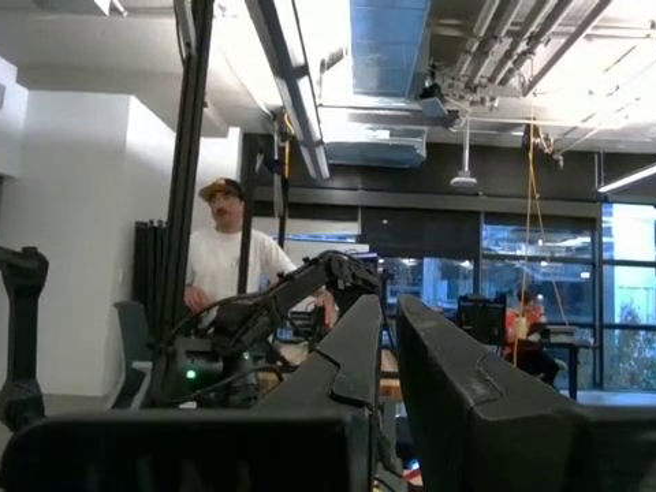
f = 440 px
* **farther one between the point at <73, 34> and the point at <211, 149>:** The point at <211, 149>
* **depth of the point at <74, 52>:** 11.8 feet
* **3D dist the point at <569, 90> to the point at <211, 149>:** 11.1 feet
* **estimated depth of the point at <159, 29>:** 10.4 feet
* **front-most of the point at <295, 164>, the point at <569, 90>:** The point at <569, 90>
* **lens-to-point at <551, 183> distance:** 15.3 feet
